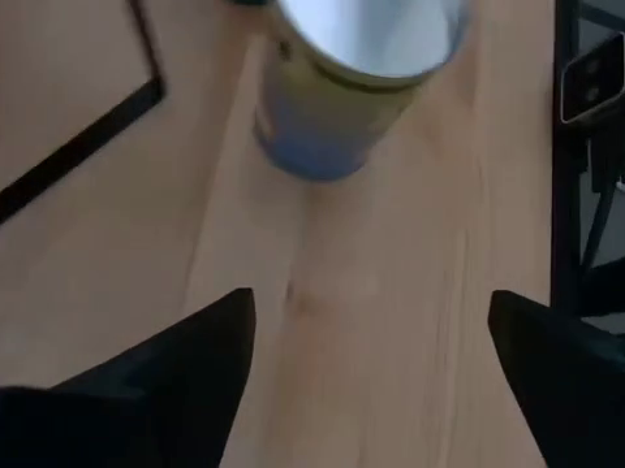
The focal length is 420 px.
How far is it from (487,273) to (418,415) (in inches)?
3.52

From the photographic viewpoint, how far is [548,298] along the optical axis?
0.24 m

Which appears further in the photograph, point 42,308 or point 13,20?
point 13,20

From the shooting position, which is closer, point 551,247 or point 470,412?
point 470,412

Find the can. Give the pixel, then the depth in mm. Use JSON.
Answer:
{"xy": [358, 78], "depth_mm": 141}

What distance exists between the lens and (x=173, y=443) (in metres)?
0.07

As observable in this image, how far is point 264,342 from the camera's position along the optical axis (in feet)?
0.68

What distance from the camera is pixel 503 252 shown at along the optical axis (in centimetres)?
24.5

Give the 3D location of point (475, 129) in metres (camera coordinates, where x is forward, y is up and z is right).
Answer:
(0.261, 0.066, 0.104)

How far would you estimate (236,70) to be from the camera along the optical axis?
9.27 inches

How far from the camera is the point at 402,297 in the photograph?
22.6cm

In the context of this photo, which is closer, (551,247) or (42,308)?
(42,308)

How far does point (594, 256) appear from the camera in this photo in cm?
25.5

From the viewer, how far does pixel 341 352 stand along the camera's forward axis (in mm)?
213

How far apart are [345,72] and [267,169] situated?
96 mm

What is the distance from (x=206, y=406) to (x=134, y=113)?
0.18 meters

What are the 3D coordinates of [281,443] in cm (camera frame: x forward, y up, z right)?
(19.9, -9.9, -1.4)

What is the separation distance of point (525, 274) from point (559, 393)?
0.19 meters
